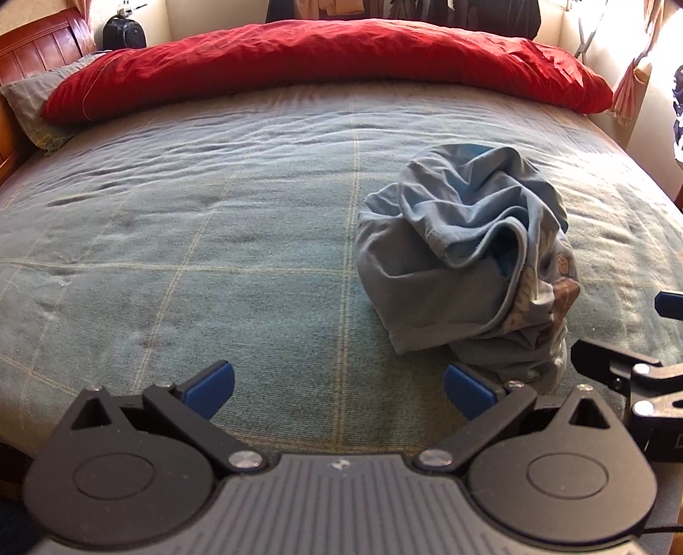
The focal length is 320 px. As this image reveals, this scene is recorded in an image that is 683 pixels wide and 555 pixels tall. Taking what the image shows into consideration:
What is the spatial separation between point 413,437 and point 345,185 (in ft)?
0.914

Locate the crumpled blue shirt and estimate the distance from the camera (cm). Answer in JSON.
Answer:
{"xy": [466, 264], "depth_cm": 19.4}

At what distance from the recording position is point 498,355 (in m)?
0.196

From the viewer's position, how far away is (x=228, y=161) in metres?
0.438

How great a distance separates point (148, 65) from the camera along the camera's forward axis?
654mm

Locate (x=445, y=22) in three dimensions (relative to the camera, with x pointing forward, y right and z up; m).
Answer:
(1.136, 0.496, 1.229)

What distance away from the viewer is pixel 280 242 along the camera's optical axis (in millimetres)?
313

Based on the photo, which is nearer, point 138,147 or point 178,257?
point 178,257

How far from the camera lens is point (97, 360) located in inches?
8.78

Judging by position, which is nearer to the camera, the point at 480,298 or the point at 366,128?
the point at 480,298

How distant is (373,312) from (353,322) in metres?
0.018

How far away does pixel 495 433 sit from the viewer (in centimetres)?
6.5

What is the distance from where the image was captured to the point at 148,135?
1.846 ft

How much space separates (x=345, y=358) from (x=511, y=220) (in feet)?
0.482

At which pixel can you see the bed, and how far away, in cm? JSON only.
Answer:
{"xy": [169, 237], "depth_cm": 32.2}

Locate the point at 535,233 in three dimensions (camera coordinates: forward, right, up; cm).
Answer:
(18.0, 12.4, 2.9)

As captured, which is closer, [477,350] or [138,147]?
[477,350]

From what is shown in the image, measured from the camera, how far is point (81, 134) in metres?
0.690

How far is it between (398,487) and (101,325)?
0.308m
